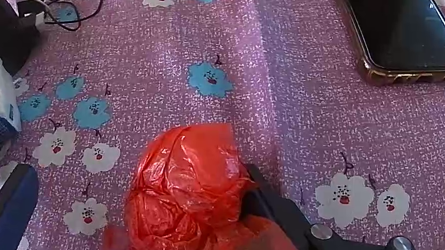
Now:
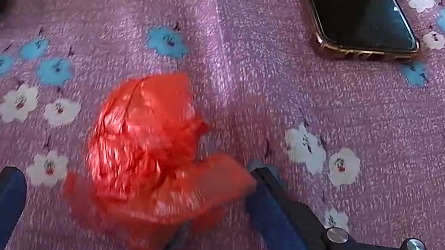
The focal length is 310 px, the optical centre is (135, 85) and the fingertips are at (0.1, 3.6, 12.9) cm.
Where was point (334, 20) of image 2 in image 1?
[380, 41]
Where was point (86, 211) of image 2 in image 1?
out of view
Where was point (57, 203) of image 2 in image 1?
out of view
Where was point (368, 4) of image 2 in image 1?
[412, 19]
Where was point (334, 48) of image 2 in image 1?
[381, 73]
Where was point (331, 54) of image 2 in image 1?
[379, 80]
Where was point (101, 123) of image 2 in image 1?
[140, 177]
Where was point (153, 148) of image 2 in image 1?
[194, 210]
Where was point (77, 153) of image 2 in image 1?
[116, 201]
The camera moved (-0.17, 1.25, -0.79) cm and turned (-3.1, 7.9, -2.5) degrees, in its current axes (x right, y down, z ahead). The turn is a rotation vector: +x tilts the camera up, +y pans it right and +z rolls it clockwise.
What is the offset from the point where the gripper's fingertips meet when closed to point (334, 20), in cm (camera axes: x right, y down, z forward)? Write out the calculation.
In image 1: (380, 41)
Lens distortion: too large to triangulate
Depth by eye ≈ 15.0 cm
Right of the camera ≈ 11.5 cm
Down from the camera ≈ -3.8 cm
Offset = (right, down, depth) − fingertips = (11.5, -3.8, 15.0) − (0.1, 3.6, 12.9) = (11.4, -7.4, 2.1) cm
Between the fingers? no
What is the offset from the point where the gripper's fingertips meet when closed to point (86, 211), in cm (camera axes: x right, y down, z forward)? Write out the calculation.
In image 1: out of view, so can't triangulate
Depth by eye ≈ 11.5 cm
Right of the camera ≈ -2.0 cm
Down from the camera ≈ 5.0 cm
Offset = (right, down, depth) − fingertips = (-2.0, 5.0, 11.5) − (0.1, 3.6, 12.9) = (-2.1, 1.4, -1.4) cm
Between the fingers? maybe
